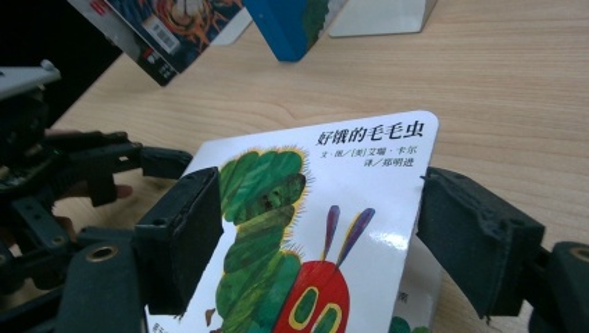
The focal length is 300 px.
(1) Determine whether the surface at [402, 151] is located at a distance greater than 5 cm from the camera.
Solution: Yes
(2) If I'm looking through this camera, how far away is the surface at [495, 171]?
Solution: Approximately 14.5 cm.
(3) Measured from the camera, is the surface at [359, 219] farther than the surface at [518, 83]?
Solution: No
